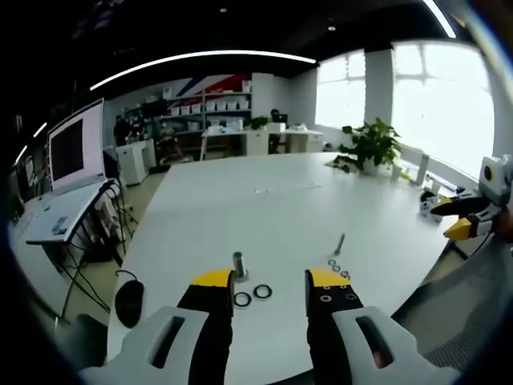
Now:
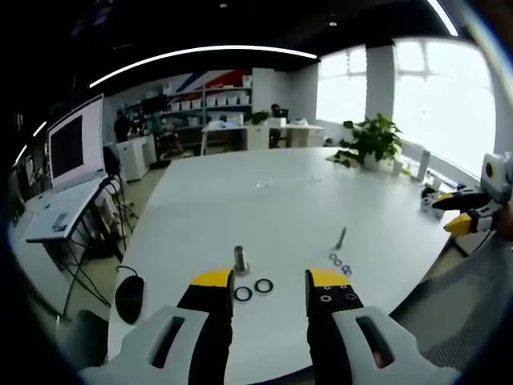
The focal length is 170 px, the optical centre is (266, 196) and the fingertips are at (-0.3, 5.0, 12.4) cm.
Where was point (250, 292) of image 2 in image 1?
[249, 297]
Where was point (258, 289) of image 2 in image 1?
[257, 295]
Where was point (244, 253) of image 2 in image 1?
[243, 259]
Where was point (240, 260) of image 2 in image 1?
[239, 266]
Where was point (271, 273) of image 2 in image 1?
[270, 279]
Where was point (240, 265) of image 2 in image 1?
[238, 271]
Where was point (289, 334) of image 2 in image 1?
[288, 338]
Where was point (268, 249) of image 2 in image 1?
[267, 255]
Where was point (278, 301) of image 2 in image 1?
[277, 306]
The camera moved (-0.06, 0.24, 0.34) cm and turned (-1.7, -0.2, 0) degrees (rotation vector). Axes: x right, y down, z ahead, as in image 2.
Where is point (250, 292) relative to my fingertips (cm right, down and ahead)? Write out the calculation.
Same point in image 1: (249, 297)
Lens distortion: too large to triangulate
Depth by eye ~ 27.6 cm
Right of the camera ~ -3.1 cm
Down from the camera ~ 17.4 cm
Offset = (right, down, depth) - fingertips = (-3.1, 17.4, 27.6) - (-0.3, 5.0, 12.4) = (-2.8, 12.4, 15.2) cm
Between the fingers? no
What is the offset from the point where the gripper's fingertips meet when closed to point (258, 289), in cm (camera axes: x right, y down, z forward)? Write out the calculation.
Same point in image 1: (257, 295)
Lens distortion: too large to triangulate
Depth by eye ~ 28.1 cm
Right of the camera ~ -1.5 cm
Down from the camera ~ 17.2 cm
Offset = (right, down, depth) - fingertips = (-1.5, 17.2, 28.1) - (-0.3, 5.0, 12.4) = (-1.2, 12.2, 15.7) cm
Between the fingers? no
